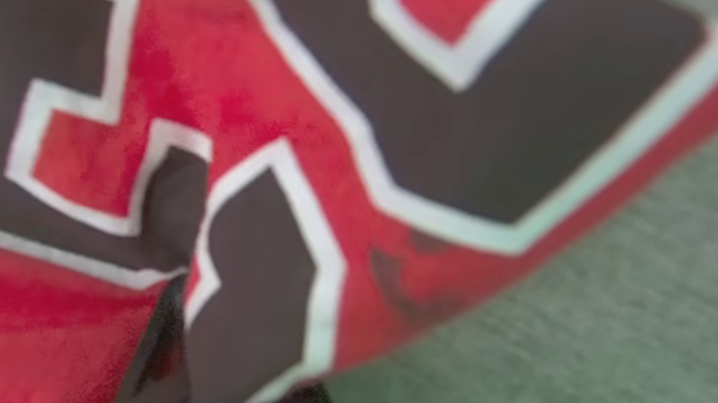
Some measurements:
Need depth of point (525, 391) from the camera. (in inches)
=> Depth: 3.7 inches.
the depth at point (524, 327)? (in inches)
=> It's about 3.7 inches away.
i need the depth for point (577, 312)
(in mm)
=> Looks like 93 millimeters.
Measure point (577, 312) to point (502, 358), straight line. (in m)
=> Straight line: 0.011 meters.
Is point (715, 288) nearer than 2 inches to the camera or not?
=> no
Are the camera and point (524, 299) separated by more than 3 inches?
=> yes
